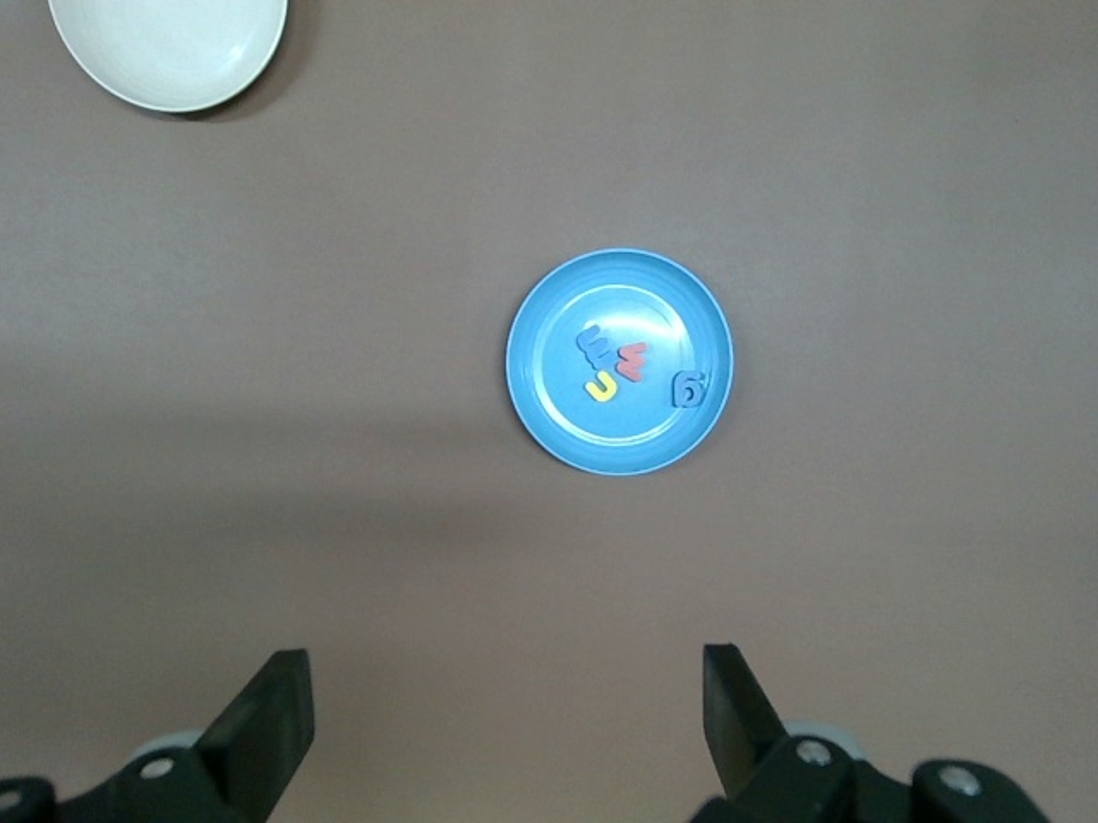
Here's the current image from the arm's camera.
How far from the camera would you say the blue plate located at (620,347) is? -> Roughly 23.3 inches
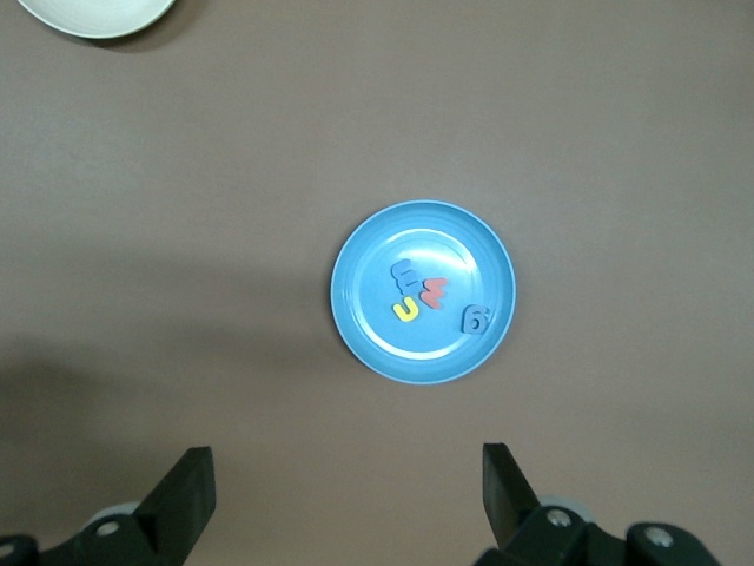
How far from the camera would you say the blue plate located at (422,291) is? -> Roughly 19.6 inches
